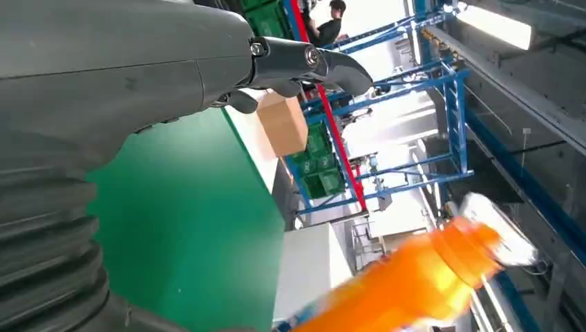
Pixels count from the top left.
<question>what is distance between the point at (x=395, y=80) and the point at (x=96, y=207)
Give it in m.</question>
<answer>Roughly 2.88 m</answer>
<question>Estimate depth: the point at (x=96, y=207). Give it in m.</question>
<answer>Roughly 0.41 m</answer>
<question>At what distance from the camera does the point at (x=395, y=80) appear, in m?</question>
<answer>Roughly 2.85 m</answer>
